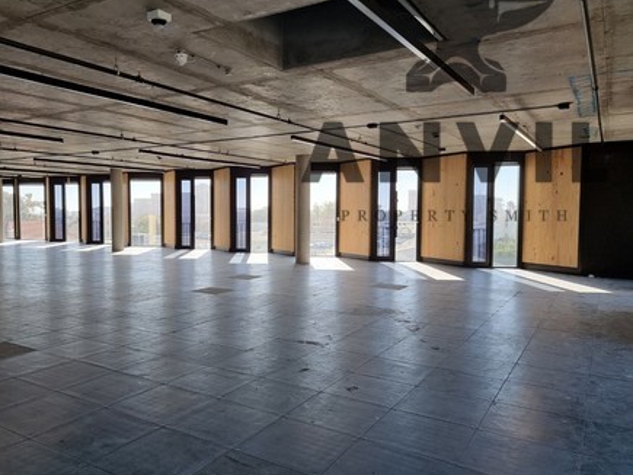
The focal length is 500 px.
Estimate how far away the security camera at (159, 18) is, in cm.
388.2
